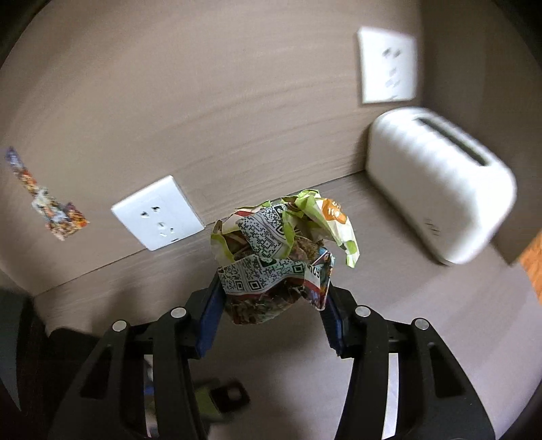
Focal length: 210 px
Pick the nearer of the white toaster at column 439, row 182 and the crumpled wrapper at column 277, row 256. The crumpled wrapper is closer to the camera.
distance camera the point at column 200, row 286 Roughly 20.0 cm from the viewpoint.
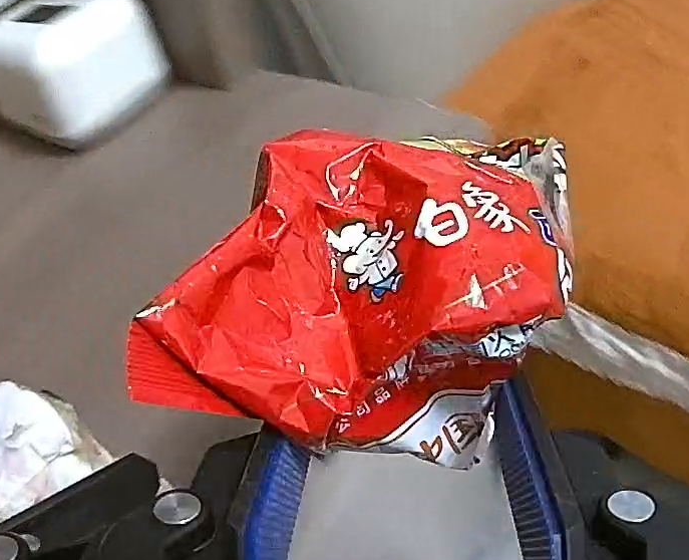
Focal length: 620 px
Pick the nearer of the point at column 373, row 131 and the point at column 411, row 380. The point at column 411, row 380 is closer to the camera.
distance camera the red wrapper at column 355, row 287 Roughly 10.5 cm from the viewpoint.
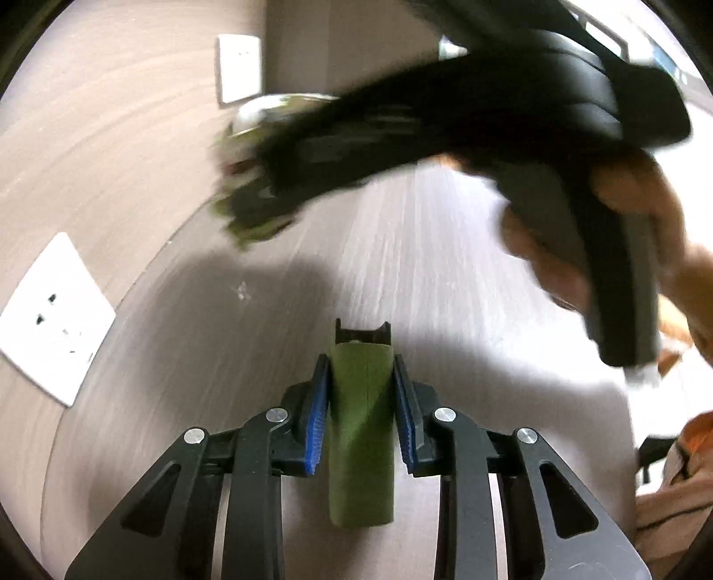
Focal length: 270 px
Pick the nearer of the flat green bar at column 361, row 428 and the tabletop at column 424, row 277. The flat green bar is closer to the camera.
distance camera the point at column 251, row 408 Roughly 13.2 cm from the viewpoint.
